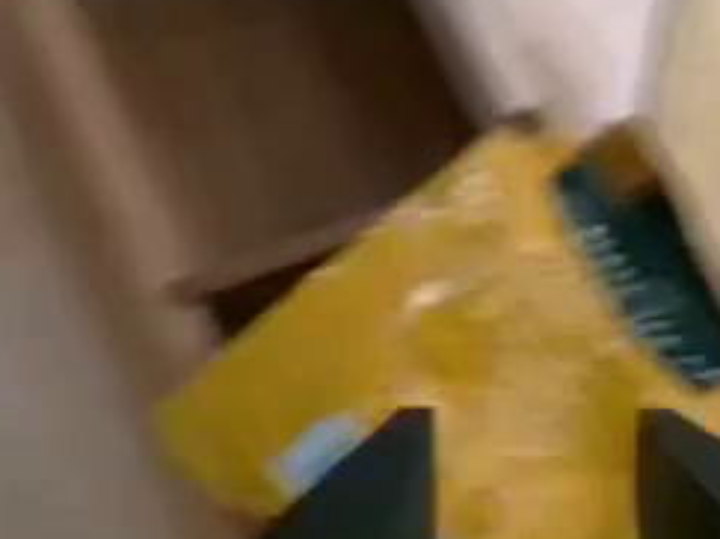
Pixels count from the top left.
Question: What's the depth of the spot at 345,155 in this frame? Answer in centimeters.
Answer: I'd estimate 22.3 centimeters.

Question: How far is the spot at 90,422 located from the spot at 69,259? Answer in centimeters.
Answer: Around 3.2 centimeters, point to point.

Question: What distance is the spot at 134,111 from the camera at? Answer in centimeters.
Answer: I'd say 20.7 centimeters.

Question: Find the depth of the spot at 90,422. Answer in centimeters.
Answer: I'd say 18.9 centimeters.

Question: Let me know how far beyond the spot at 407,472 the spot at 69,259 sits along the viewing direction. Answer in centimeters.
Answer: Estimated 11.1 centimeters.

Question: What distance separates the spot at 368,196 from the camera? Answer in centimeters.
Answer: Approximately 22.1 centimeters.

